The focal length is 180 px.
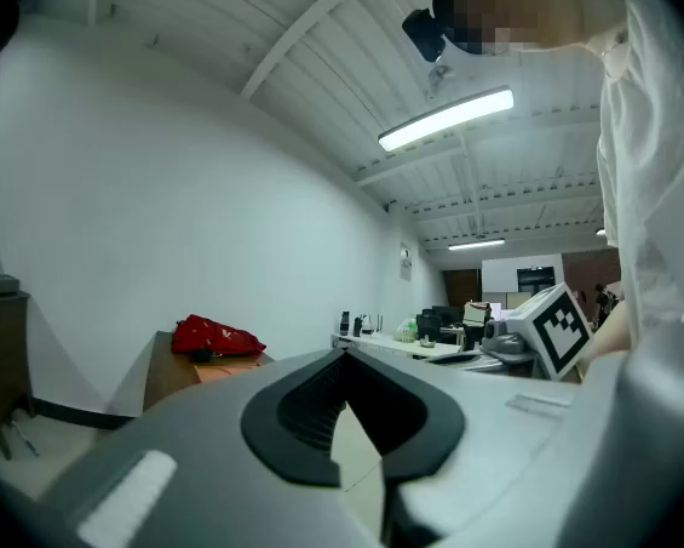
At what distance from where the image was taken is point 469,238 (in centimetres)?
394.7

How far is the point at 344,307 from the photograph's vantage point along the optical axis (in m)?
2.06

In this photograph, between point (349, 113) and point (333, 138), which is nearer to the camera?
point (349, 113)

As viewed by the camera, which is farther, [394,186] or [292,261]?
[394,186]

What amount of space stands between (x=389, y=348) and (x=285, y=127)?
229.9cm

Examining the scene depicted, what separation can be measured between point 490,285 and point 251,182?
19.084ft

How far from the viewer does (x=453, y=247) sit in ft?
11.98

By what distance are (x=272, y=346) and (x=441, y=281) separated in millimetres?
5417

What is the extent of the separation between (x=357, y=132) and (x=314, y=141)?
500 mm

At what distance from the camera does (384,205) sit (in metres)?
2.98

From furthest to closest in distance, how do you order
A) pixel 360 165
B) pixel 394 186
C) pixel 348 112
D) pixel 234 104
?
pixel 394 186, pixel 360 165, pixel 348 112, pixel 234 104

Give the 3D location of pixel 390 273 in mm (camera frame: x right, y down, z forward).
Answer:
(728, -6, 2701)

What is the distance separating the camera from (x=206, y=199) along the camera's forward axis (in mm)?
1002

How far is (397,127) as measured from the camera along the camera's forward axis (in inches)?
48.25

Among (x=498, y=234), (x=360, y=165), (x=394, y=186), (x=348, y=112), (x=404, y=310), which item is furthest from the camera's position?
(x=498, y=234)

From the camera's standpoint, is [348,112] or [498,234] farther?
[498,234]

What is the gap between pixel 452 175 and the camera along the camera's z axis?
6.954 feet

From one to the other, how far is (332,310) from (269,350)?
76.4cm

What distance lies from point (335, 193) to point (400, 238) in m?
1.32

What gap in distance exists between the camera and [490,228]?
3.41m

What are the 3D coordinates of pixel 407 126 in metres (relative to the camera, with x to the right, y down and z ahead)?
(0.536, -1.176, 1.171)

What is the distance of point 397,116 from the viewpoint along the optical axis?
142.6 centimetres

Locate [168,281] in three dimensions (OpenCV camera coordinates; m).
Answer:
(-1.035, 0.062, 0.847)
